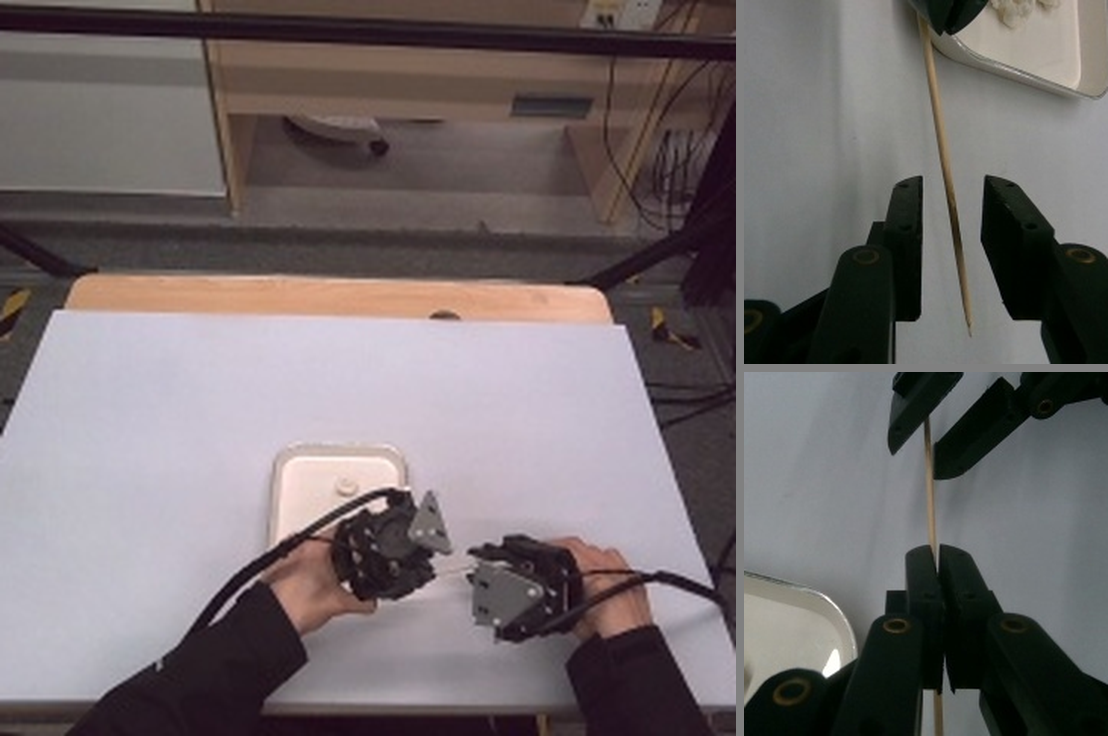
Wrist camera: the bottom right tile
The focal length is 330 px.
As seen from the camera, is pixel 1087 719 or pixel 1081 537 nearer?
pixel 1087 719

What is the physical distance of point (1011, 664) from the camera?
2.38 inches

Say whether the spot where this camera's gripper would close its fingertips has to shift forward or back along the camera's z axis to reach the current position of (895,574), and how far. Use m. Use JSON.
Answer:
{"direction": "forward", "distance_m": 0.043}

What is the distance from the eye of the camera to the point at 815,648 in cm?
14.5

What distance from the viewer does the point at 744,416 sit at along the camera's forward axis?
0.181m

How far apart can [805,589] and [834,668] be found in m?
0.038

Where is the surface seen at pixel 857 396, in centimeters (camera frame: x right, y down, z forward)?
(-3.9, -8.9, 18.4)

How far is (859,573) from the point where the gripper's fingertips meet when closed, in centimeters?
5.4

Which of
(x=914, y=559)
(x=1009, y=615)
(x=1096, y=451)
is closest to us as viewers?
(x=1009, y=615)

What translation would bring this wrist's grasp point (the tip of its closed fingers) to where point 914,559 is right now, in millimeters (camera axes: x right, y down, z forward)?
(-4, -6, -18)

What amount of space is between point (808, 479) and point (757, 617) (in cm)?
7.5

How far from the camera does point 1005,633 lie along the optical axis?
69 millimetres

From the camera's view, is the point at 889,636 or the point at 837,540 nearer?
the point at 889,636

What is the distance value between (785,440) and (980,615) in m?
0.155

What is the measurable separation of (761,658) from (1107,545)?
0.169 m

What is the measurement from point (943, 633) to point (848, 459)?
0.122 m

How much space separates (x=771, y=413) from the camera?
18.1cm

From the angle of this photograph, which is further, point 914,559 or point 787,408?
point 787,408

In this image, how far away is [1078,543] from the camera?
0.162 metres

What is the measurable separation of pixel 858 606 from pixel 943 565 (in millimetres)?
71

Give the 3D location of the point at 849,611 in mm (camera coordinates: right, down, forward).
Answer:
(-36, 27, 152)

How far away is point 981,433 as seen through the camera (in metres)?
0.125

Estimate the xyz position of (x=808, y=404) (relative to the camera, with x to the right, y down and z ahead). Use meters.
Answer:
(-0.067, -0.086, 0.183)

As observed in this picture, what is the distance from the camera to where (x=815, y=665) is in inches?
5.64

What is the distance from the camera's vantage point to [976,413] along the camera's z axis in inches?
5.10

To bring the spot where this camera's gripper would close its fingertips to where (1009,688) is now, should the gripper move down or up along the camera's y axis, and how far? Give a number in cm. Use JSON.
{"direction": "down", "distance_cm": 1.7}

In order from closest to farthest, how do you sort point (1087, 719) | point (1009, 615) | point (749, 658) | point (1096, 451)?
point (1087, 719), point (1009, 615), point (749, 658), point (1096, 451)
